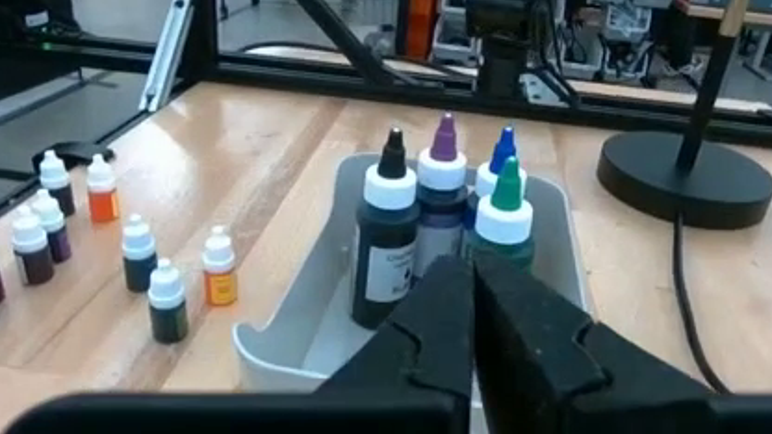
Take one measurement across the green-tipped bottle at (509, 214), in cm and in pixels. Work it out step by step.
Physical size ≈ 2.6 cm
Edges: (478, 210), (532, 217)
Size in the image = sqrt((532 - 478)^2 + (217 - 210)^2) = 54 px
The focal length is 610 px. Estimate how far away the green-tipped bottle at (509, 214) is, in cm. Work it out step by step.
Distance from the camera = focal length * physical size / size in the image = 610 * 2.6 / 54 = 29.4 cm
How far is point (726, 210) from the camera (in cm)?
49.3
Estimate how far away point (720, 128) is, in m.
0.684
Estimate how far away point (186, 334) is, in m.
0.337
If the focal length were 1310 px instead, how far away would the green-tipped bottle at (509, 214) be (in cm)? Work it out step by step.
Distance from the camera = focal length * physical size / size in the image = 1310 * 2.6 / 54 = 63.1 cm
